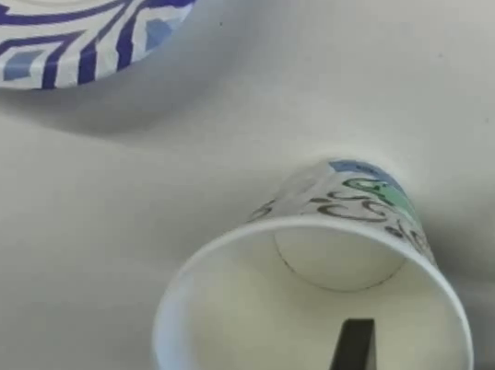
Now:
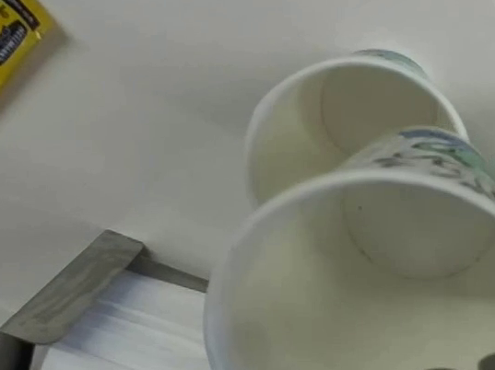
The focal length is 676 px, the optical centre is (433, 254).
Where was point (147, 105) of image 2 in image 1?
out of view
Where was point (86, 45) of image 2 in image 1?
out of view
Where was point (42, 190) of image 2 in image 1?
out of view
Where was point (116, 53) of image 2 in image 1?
out of view
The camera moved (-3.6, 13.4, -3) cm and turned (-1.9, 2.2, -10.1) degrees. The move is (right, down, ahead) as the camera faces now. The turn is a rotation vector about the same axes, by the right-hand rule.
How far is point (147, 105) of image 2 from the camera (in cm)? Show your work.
Match in image 1: out of view, so can't triangulate
Depth ≈ 36.0 cm
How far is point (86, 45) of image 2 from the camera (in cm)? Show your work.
Match in image 1: out of view, so can't triangulate
Depth ≈ 34.6 cm
